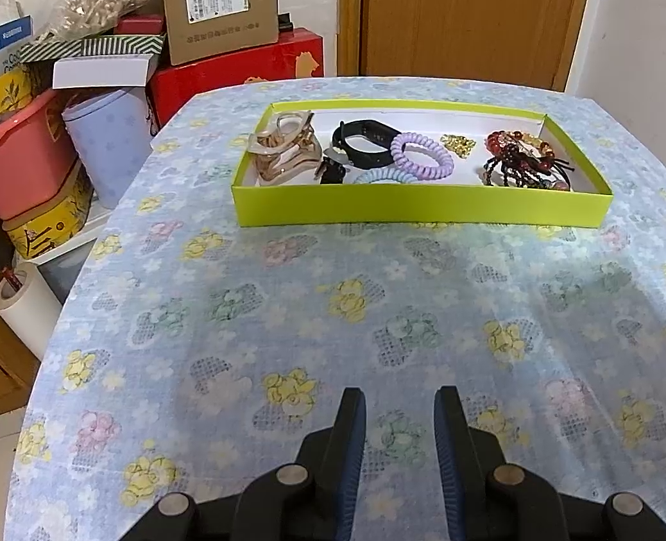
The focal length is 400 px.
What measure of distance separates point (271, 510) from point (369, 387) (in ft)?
0.401

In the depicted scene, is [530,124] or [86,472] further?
[530,124]

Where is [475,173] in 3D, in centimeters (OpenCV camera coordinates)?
(11.6, -8.3, 30.8)

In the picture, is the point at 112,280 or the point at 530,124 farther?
the point at 530,124

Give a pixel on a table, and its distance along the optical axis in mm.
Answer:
[339,305], 220 mm

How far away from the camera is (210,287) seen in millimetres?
236

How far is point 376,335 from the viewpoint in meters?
0.204

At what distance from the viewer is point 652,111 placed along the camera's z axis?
0.939 meters

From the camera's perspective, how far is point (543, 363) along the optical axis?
7.20 inches

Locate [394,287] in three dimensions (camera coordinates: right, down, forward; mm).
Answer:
(35, 10, 227)

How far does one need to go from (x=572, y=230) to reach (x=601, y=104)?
4.499ft

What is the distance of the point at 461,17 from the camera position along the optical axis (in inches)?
37.39

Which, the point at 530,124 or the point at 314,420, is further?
the point at 530,124

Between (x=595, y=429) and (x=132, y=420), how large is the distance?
0.235 m

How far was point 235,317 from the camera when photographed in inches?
8.62

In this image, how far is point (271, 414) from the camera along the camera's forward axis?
17.6cm

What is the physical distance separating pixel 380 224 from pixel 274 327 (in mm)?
106

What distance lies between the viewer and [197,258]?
0.838 feet
